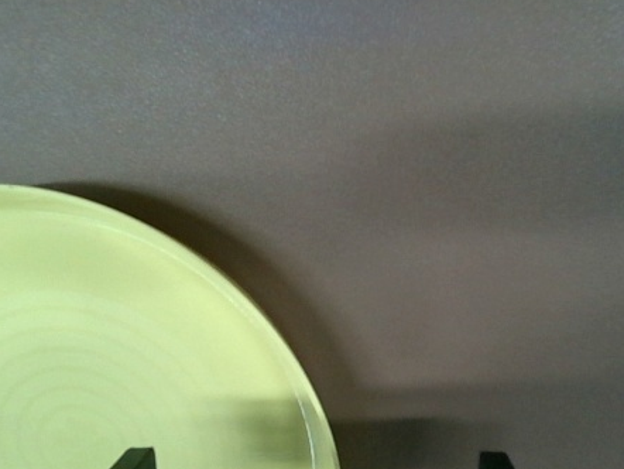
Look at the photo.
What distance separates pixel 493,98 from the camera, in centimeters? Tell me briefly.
Along the camera's viewing axis, pixel 493,98 is 13.8 cm out.
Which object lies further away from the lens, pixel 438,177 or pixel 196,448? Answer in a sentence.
In terms of distance to the camera, between pixel 438,177 and pixel 196,448 the larger belongs to pixel 196,448.
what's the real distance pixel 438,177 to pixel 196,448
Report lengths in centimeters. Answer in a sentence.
The actual distance between pixel 438,177 and pixel 196,448 is close to 11.3 cm.
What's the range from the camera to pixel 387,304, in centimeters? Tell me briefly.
Along the camera's viewing axis, pixel 387,304 is 15.5 cm out.
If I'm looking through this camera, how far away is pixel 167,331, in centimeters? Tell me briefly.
In camera coordinates, pixel 167,331 has a depth of 16.6 cm.
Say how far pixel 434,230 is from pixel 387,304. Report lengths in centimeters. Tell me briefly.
Pixel 434,230 and pixel 387,304 sit about 2.5 cm from each other.
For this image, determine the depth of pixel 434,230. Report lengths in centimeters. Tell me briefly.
Pixel 434,230 lies at roughly 14.8 cm from the camera.
